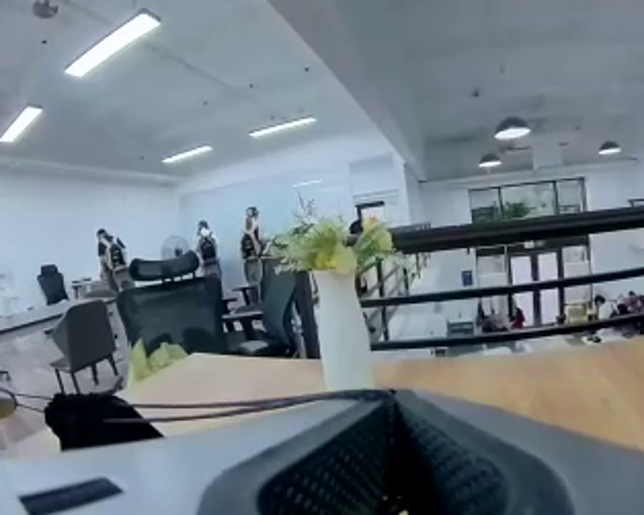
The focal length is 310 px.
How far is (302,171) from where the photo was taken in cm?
550.5

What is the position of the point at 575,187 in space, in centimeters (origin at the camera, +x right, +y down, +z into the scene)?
(508.2, -139.9, 482.3)

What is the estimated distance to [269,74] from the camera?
415.6 cm

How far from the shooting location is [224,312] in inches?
63.90

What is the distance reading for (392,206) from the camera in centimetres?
516.4

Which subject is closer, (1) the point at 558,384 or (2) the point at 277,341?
(1) the point at 558,384

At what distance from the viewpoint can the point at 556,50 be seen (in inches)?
112.45

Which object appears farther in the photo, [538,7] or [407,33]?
[407,33]

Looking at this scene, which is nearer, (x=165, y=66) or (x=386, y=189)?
(x=165, y=66)

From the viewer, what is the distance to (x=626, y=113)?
143.53 inches

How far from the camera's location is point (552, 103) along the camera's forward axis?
13.357 feet

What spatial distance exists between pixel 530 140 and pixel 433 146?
1995 mm

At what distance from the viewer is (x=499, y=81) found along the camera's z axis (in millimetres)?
3782

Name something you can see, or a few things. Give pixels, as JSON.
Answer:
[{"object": "string", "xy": [251, 405]}, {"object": "bag", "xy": [97, 417]}]

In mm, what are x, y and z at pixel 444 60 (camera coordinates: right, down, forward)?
(1575, -2748, 3555)

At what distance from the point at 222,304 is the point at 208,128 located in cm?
509.1

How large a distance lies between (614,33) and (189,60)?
5.570 metres

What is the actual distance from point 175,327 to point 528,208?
20.496ft
